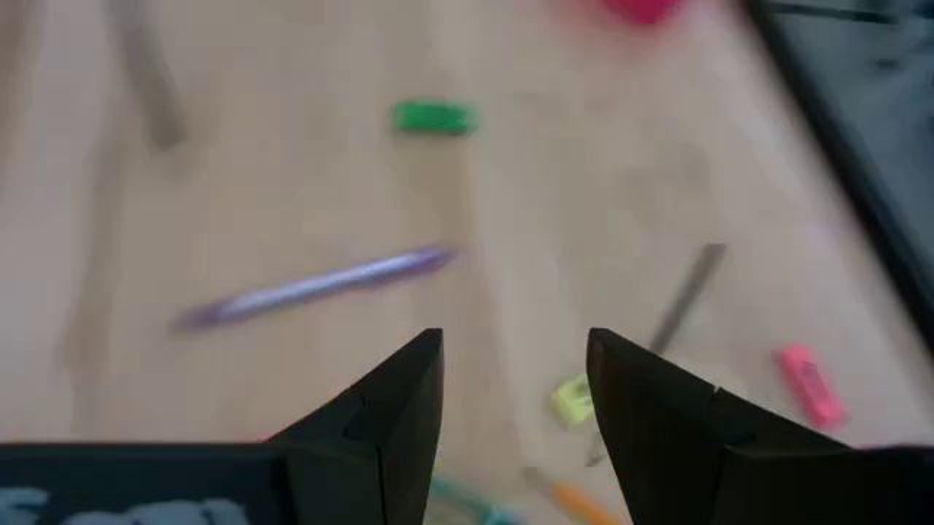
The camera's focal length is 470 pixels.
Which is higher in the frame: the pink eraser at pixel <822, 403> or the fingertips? the fingertips
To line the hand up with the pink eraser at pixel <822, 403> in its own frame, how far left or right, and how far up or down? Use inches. right 7.8 inches / down 4.6 inches
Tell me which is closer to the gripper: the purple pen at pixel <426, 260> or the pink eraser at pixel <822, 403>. the purple pen
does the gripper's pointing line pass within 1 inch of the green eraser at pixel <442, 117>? nope
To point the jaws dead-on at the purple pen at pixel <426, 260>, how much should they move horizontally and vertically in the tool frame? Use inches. left 1.3 inches / down 1.2 inches
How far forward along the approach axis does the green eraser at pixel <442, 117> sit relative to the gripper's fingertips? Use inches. 8.4 inches
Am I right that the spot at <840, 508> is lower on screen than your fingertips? yep
